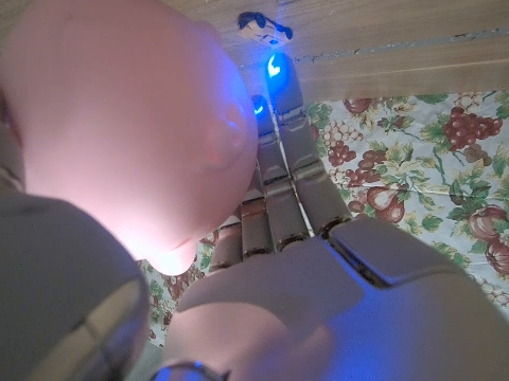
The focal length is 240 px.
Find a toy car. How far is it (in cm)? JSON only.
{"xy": [264, 22], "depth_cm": 26.0}
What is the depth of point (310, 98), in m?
0.58
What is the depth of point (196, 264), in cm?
83.0
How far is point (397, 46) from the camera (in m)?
0.31
